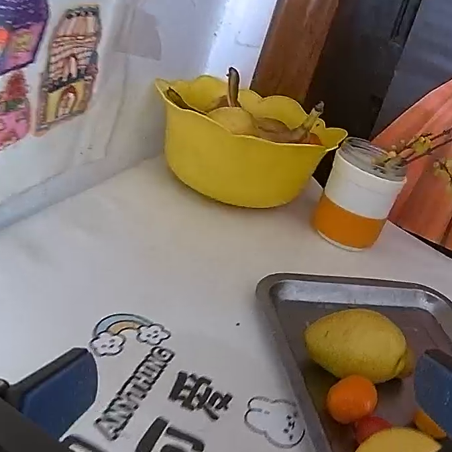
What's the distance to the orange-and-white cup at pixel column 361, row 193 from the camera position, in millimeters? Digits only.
503
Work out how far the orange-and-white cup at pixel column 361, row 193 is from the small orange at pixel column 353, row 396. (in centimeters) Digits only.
25.6
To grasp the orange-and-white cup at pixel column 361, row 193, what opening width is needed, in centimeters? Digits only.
7.3
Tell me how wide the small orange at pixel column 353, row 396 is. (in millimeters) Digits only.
33
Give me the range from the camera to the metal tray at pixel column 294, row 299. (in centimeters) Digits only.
41.6
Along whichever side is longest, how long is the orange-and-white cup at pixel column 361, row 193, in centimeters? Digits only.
11.4
